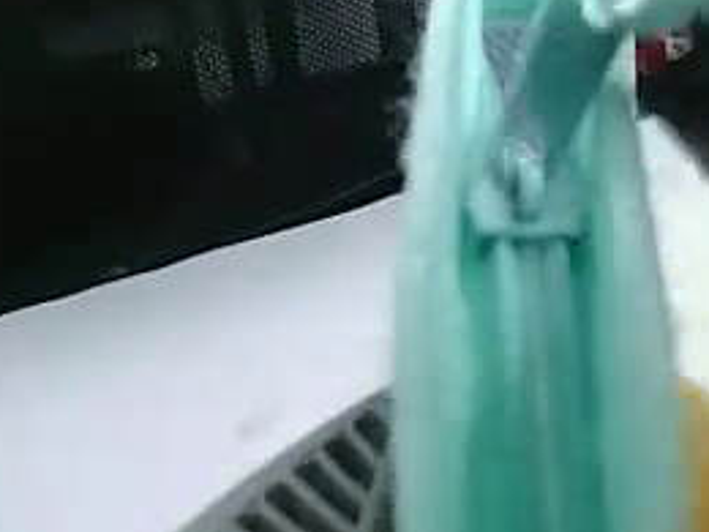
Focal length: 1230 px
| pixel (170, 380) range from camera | 46 centimetres |
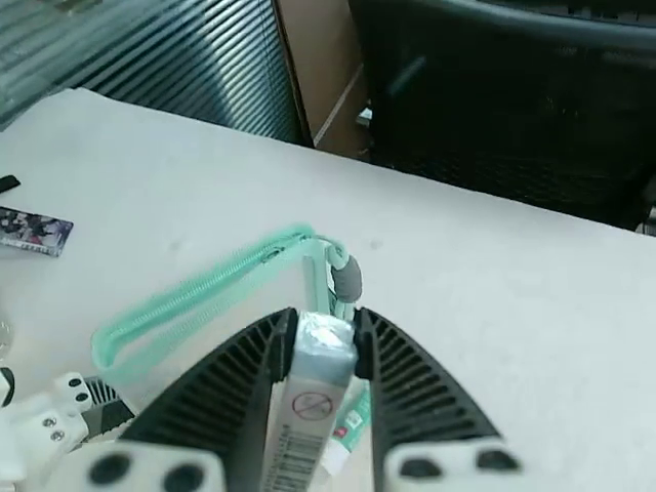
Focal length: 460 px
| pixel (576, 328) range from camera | 44 centimetres |
